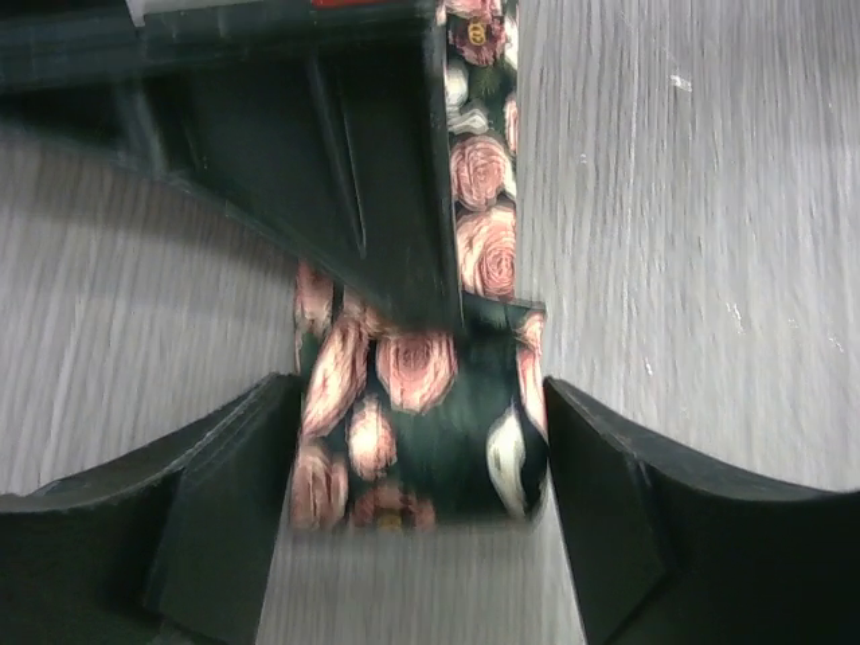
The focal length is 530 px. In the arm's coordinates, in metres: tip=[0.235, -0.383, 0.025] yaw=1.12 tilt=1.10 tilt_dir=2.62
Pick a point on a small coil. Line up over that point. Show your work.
Small coil: pixel (418, 445)
Going straight down, the gripper lands at: (419, 390)
Gap right in the image ≈ -0.002 m
Gap up in the image ≈ -0.015 m
Image right, in the arm's axes = (cos(yaw), sin(yaw)) = (cos(1.12), sin(1.12)) = (0.436, 0.900)
Image up, in the arm's axes = (-sin(yaw), cos(yaw)) = (-0.900, 0.436)
Move = gap right × image right + gap up × image up = -0.002 × (0.436, 0.900) + (-0.015) × (-0.900, 0.436) = (0.013, -0.008) m
Goal = tip + move = (0.235, -0.383) + (0.013, -0.008) = (0.248, -0.391) m
Distance to move = √(0.013² + (-0.008)²) = 0.015 m
Lined up already (within 0.02 m)? 0.015 < 0.02, so yes
